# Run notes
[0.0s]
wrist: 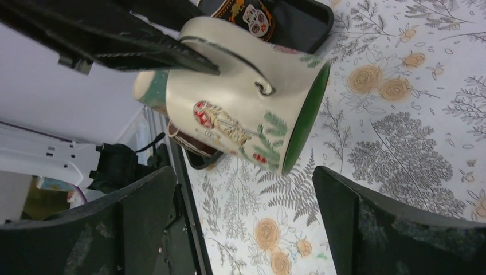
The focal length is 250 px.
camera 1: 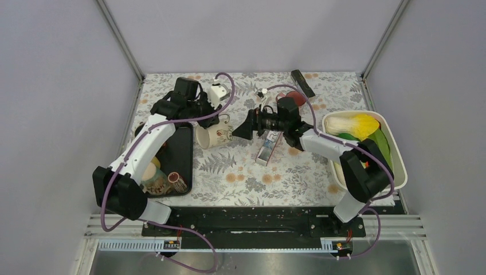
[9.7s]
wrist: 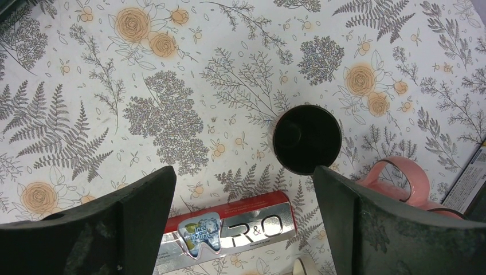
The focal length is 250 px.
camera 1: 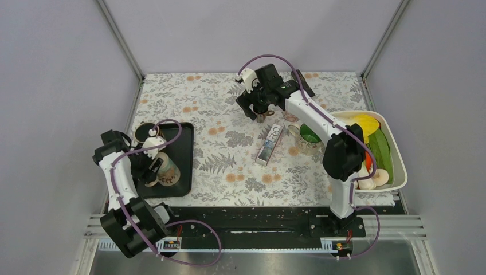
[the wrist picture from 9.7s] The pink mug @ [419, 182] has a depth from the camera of 22.1 centimetres.
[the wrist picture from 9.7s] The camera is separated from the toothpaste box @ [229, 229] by 28.1 centimetres.
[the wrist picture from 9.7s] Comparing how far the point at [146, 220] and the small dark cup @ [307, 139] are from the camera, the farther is the small dark cup @ [307, 139].
